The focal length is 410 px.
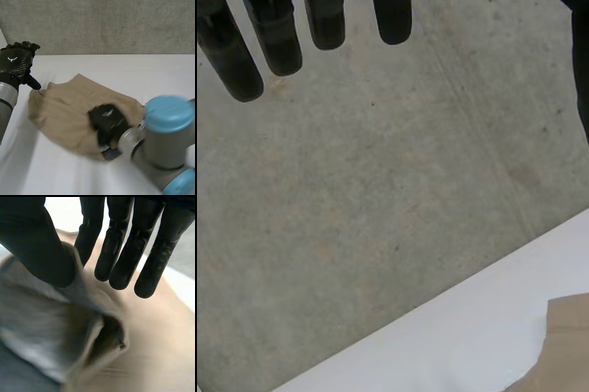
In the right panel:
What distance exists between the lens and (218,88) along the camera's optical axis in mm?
615

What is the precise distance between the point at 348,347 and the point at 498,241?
293mm

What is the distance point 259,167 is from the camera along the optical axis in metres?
0.63

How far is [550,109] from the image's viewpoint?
0.67 metres

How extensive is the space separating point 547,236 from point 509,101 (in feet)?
0.75

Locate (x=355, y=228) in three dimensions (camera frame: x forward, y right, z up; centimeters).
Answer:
(64.6, -5.8, -5.1)

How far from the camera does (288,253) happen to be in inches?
25.07

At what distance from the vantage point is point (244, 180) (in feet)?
2.05

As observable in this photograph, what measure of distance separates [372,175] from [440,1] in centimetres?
29.7

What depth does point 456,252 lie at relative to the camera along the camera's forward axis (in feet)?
2.18

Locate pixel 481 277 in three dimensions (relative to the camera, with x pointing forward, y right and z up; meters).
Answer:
(0.646, 0.140, -0.128)

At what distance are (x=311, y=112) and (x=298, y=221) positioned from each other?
0.17 metres

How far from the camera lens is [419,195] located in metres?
0.65

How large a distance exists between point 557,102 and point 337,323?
1.664 ft

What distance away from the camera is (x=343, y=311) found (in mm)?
650

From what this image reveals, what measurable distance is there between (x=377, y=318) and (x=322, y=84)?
1.236 feet

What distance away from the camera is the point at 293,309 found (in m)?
0.64

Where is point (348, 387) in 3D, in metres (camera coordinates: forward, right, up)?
(0.549, -0.059, -0.254)
